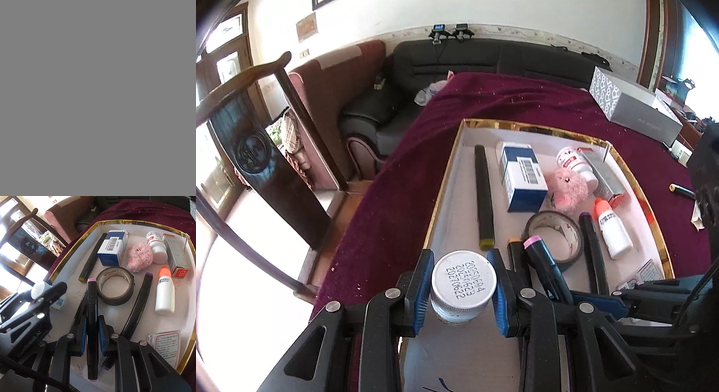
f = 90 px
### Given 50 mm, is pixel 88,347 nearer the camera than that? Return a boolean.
False

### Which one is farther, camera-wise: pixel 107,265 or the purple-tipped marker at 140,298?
Pixel 107,265

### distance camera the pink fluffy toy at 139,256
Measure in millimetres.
119 mm

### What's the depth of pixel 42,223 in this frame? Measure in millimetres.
379 mm

